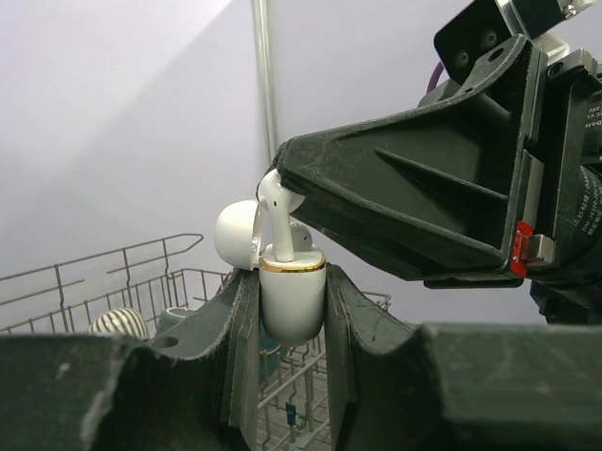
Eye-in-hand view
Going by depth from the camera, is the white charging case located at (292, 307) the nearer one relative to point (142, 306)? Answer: yep
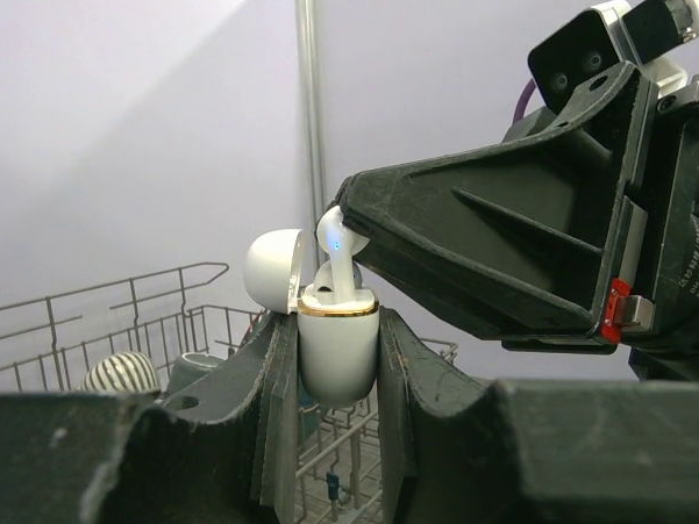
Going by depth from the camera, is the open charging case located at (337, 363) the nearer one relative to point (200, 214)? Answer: yep
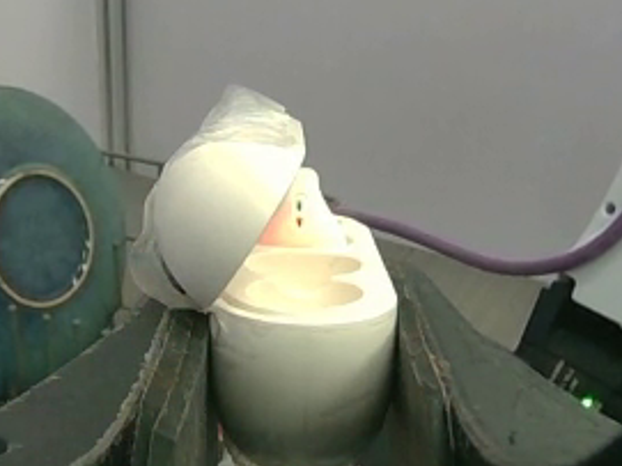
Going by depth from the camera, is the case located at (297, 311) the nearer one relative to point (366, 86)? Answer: yep
